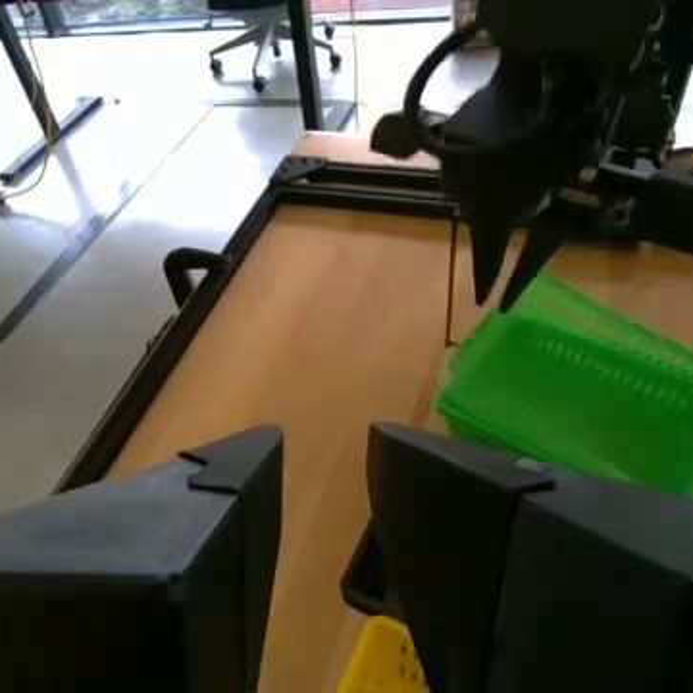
The yellow basket seen at (389, 665) is out of line with the gripper, and to fix that it must be moved in the image to the left.
Left/right direction to push the green basket seen at (578, 391) to the yellow basket seen at (389, 665): left.
The green basket seen at (578, 391) is the target; the vertical direction the yellow basket seen at (389, 665) needs to travel in the image is up.
